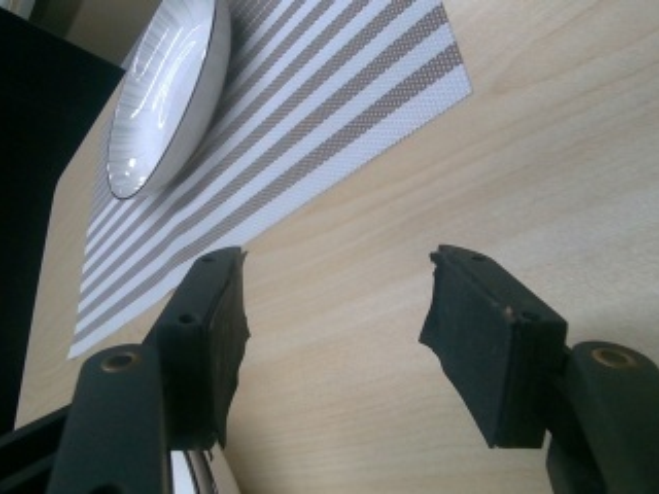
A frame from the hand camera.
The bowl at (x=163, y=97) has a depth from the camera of 15 inches.
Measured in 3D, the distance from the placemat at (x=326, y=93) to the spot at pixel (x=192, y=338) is 7 inches.
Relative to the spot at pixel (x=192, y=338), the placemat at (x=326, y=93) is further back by 6 inches.
